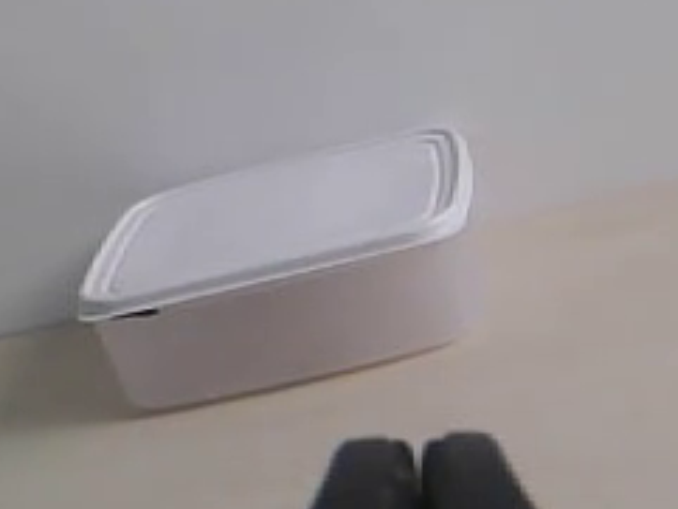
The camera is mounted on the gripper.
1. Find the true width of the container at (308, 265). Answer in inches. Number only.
7.0
